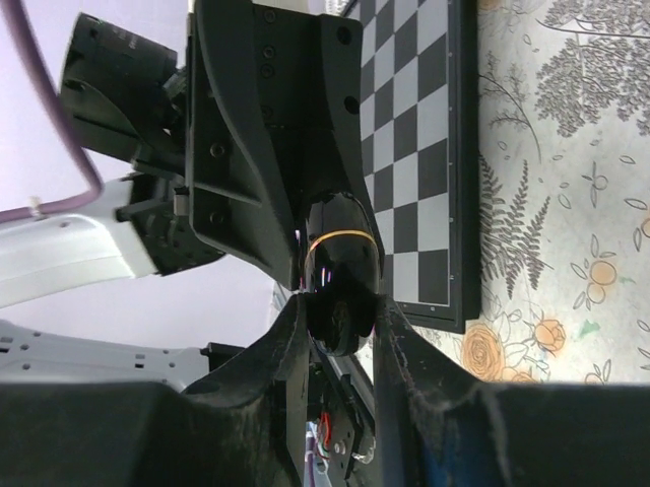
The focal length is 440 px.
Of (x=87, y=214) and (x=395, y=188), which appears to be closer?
(x=87, y=214)

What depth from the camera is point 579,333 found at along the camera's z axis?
0.20m

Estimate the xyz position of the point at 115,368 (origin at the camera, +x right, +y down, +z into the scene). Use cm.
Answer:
(-18.6, 11.2, 39.7)

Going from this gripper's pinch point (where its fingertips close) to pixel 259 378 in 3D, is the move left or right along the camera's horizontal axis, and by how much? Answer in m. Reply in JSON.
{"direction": "left", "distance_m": 0.018}

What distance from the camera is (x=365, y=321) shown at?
12.5cm

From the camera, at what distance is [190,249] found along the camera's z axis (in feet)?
1.01

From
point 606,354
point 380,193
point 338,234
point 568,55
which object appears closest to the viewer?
point 338,234

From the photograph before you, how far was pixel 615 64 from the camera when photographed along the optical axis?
191 mm

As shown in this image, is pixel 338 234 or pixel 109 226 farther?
pixel 109 226

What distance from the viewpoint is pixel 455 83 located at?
0.889 feet

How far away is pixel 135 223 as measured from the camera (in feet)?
0.96

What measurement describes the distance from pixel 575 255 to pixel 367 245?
0.446 ft

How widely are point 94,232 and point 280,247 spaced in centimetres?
18.7

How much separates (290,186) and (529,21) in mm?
169

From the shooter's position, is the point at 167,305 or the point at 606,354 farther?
the point at 167,305

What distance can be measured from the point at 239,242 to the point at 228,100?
0.191 feet

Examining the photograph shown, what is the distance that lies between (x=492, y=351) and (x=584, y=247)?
0.290 feet

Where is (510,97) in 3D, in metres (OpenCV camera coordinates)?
(0.109, -0.086, 0.254)

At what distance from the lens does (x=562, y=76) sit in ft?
0.72

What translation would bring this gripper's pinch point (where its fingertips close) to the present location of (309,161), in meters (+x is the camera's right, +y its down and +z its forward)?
(-0.013, -0.057, 0.050)

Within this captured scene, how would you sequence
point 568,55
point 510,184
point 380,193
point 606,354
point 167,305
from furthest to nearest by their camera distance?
point 167,305 → point 380,193 → point 510,184 → point 568,55 → point 606,354

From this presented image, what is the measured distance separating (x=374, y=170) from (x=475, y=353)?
0.576 ft

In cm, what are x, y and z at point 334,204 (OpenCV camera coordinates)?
(0.3, -1.2, 13.5)

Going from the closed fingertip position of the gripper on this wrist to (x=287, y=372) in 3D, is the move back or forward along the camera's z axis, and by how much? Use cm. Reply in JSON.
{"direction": "back", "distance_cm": 6.6}

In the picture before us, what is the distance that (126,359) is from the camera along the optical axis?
407 mm

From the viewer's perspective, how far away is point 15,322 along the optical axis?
66.8 centimetres

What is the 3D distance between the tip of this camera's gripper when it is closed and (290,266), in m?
0.02
